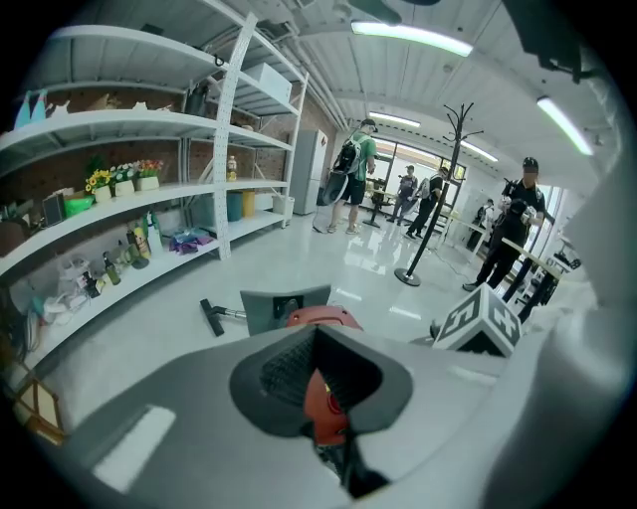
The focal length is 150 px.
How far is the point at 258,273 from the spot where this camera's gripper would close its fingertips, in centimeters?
104.0

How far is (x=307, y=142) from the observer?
2036 millimetres

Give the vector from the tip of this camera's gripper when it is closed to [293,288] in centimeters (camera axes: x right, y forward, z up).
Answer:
(-17.6, 87.7, -16.4)

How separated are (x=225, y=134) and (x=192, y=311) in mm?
1082

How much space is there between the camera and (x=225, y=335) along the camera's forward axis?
1.958ft

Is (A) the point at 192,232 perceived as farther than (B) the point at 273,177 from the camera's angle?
No

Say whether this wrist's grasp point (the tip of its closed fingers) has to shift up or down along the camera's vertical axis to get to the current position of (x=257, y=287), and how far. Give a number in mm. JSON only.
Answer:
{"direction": "down", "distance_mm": 150}

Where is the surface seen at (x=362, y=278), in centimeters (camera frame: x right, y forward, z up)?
(37.5, 123.1, -18.9)

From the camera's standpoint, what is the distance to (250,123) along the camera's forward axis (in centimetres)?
137.1

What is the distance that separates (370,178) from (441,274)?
402.7 cm

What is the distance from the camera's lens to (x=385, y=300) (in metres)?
1.028

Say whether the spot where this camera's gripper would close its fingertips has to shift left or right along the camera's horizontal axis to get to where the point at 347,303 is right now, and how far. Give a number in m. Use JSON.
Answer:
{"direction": "right", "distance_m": 0.186}

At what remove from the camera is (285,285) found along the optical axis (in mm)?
994

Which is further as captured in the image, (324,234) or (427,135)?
(427,135)

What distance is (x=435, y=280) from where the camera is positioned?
4.640 feet

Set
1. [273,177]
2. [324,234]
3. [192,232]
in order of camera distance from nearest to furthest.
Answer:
[192,232] < [324,234] < [273,177]

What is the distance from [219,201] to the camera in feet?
2.948

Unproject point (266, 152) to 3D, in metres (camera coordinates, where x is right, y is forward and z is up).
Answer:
(-0.758, 1.885, 1.524)

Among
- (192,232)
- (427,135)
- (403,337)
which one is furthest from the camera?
(427,135)

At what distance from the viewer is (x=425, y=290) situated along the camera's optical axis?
1.216m

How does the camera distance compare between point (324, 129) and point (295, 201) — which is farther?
point (324, 129)

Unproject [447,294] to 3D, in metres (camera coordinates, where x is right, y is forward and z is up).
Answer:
(1.290, 1.212, -0.384)

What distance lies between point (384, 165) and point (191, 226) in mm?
5320

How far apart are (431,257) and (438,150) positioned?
4134 mm

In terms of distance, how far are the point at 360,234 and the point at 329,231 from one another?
53.9 centimetres

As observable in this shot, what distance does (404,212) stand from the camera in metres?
3.558

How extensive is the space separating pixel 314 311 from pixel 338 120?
4890 millimetres
